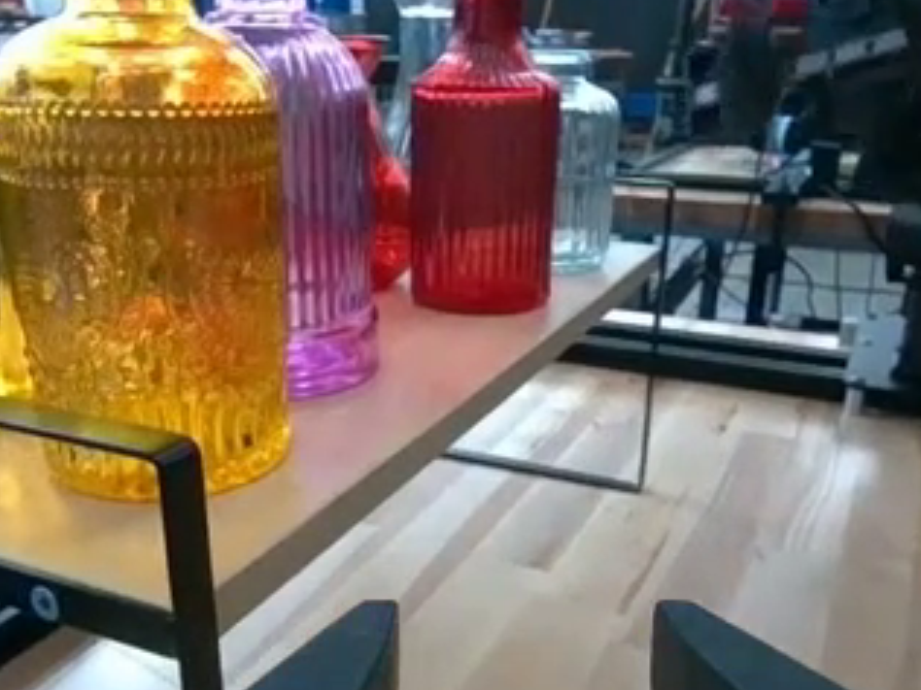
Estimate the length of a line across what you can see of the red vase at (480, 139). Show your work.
Physical span ≈ 5.5 cm
Opposite edges: (412, 139), (555, 139)
Span in the image = 555 - 412 = 143 px
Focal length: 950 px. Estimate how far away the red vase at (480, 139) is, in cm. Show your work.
Depth = focal length × physical span / span in the image = 950 × 5.5 / 143 = 36.5 cm
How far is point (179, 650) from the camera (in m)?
0.18
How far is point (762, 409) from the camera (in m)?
0.70
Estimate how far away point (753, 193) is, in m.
1.71
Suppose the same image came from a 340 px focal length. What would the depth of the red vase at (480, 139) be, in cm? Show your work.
Depth = focal length × physical span / span in the image = 340 × 5.5 / 143 = 13.1 cm
